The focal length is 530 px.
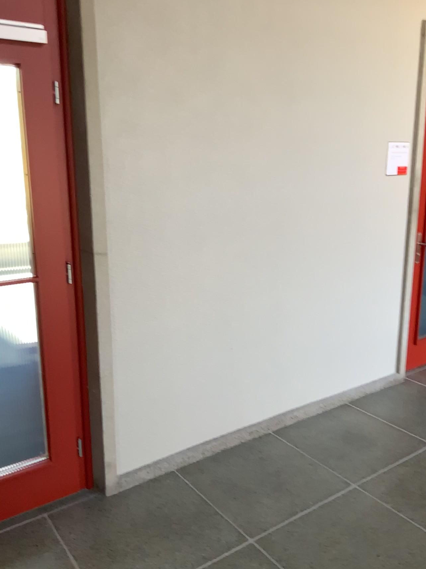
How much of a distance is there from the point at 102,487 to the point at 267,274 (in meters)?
1.42

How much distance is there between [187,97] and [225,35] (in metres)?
0.38

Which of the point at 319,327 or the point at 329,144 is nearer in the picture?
the point at 329,144

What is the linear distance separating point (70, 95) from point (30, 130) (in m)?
0.24

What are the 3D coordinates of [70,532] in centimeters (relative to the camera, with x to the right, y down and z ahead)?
(-63, 109, 234)

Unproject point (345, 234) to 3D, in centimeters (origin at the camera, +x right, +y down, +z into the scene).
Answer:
(84, -32, 336)

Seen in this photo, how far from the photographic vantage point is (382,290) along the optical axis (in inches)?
145

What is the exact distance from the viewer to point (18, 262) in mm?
2277

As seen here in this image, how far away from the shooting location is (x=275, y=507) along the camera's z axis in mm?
2510

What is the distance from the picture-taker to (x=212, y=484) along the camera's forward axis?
268 cm

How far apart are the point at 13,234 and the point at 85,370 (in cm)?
72

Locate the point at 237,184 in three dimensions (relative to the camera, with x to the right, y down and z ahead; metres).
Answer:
(0.13, -0.53, 2.78)

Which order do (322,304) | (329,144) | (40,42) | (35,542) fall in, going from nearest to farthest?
(40,42) → (35,542) → (329,144) → (322,304)

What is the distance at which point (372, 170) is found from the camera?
3.39 m

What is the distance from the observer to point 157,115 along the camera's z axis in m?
2.43

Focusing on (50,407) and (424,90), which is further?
(424,90)

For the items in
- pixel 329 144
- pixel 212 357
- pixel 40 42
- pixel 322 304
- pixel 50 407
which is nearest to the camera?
pixel 40 42

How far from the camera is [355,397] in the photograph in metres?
3.62

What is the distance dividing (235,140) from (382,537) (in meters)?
1.99

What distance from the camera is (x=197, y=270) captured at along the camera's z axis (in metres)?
2.75

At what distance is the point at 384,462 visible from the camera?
2.86 metres

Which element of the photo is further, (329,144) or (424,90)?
(424,90)

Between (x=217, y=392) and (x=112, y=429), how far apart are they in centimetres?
67
